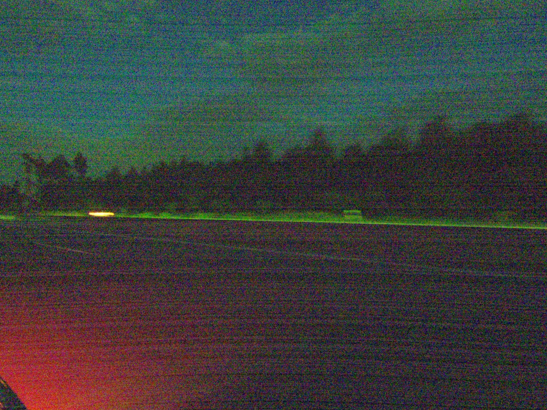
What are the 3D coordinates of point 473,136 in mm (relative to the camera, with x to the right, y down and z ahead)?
(26086, -8684, 46191)

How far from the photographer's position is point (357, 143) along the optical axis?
66418mm

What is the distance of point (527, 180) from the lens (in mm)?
40462

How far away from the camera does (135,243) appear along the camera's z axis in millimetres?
14405

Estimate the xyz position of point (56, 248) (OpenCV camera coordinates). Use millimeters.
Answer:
(-8044, 1580, 12843)

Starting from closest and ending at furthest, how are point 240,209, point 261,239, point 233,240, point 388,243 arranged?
point 388,243 → point 261,239 → point 233,240 → point 240,209

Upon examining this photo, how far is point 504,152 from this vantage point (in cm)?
4435

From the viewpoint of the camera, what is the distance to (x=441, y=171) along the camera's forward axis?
2023 inches

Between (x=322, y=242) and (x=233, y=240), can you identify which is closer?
(x=322, y=242)

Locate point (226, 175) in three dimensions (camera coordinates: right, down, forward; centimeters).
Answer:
(-1025, -635, 7644)

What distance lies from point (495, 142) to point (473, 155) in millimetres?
2983

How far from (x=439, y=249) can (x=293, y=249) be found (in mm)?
4333

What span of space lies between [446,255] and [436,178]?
41866mm

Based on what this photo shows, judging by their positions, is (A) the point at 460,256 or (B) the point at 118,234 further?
(B) the point at 118,234

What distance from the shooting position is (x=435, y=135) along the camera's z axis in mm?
50960

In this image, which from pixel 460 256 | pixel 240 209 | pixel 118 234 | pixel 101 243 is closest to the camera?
pixel 460 256

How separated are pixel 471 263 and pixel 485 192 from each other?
43.8m

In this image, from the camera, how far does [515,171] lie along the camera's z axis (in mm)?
41773

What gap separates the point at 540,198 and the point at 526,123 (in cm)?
890

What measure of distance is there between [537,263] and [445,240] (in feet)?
6.19

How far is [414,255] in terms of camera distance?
9.25 m

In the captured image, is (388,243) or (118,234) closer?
(388,243)

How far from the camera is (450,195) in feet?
111
